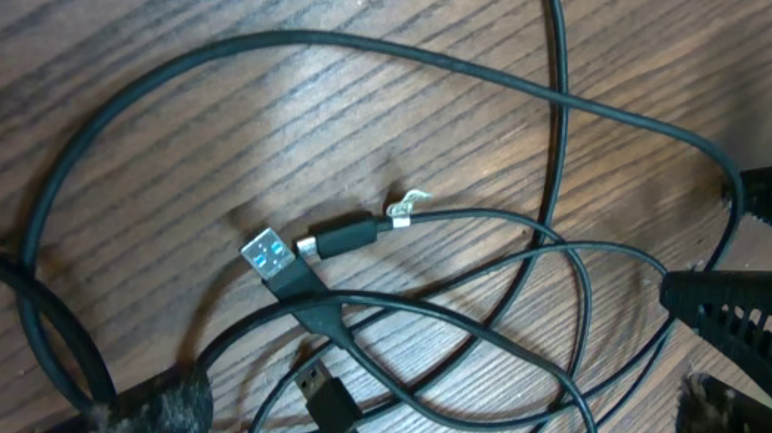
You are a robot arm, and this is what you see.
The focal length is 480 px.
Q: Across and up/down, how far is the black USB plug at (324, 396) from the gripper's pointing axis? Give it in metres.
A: left by 0.043 metres; down by 0.055 metres
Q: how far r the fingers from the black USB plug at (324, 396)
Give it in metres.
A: ~0.087 metres
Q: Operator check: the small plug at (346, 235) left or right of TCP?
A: left
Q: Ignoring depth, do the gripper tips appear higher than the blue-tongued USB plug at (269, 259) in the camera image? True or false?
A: false
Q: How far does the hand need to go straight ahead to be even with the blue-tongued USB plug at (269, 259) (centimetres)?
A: ~5.8 centimetres
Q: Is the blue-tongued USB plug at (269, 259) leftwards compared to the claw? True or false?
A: true
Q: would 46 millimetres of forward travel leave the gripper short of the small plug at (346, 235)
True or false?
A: true
